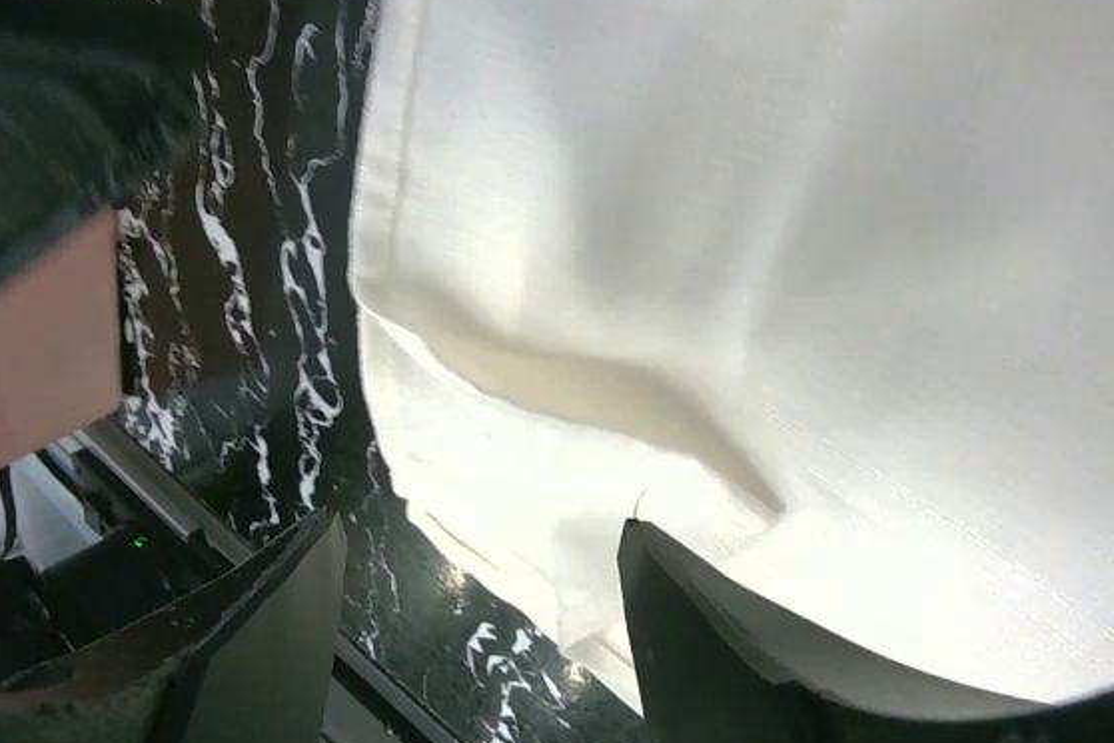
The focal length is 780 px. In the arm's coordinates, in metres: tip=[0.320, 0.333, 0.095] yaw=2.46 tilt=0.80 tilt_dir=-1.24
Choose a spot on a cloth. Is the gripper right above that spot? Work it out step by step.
Cloth: at (735, 224)
Spot straight below the gripper: (676, 396)
Gap right in the picture ≈ 0.008 m
Gap up in the picture ≈ 0.045 m
Picture right, in the arm's axes = (cos(yaw), sin(yaw)) = (cos(2.46), sin(2.46)) = (-0.777, 0.630)
Picture up, in the arm's axes = (-sin(yaw), cos(yaw)) = (-0.630, -0.777)
Move = gap right × picture right + gap up × picture up = 0.008 × (-0.777, 0.630) + 0.045 × (-0.630, -0.777) = (-0.035, -0.030) m
Target = tip + move = (0.320, 0.333) + (-0.035, -0.030) = (0.285, 0.303) m
Distance to move = √((-0.035)² + (-0.030)²) = 0.046 m
Lined up (within 0.02 m)? 0.046 ≥ 0.02, so no
